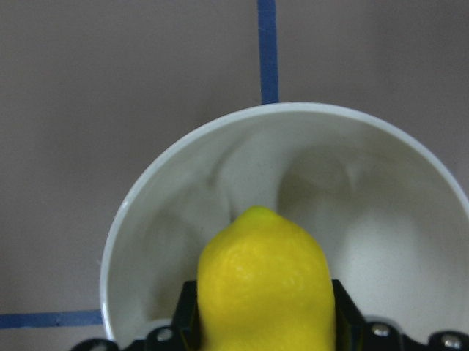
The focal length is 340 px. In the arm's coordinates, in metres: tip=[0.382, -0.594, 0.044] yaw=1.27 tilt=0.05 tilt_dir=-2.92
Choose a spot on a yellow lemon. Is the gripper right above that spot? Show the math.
Yellow lemon: pixel (266, 294)
Where the gripper would land: (261, 297)
Gap right in the image ~ 0.001 m
Gap up in the image ~ 0.016 m
Image right, in the arm's axes = (cos(yaw), sin(yaw)) = (cos(1.27), sin(1.27)) = (0.296, 0.955)
Image up, in the arm's axes = (-sin(yaw), cos(yaw)) = (-0.955, 0.296)
Move = gap right * image right + gap up * image up = 0.001 * (0.296, 0.955) + 0.016 * (-0.955, 0.296) = (-0.015, 0.006) m
Goal = tip + move = (0.382, -0.594) + (-0.015, 0.006) = (0.367, -0.588) m
Length of the move = sqrt((-0.015)**2 + 0.006**2) = 0.016 m
Lined up (within 0.02 m)? 0.016 < 0.02, so yes
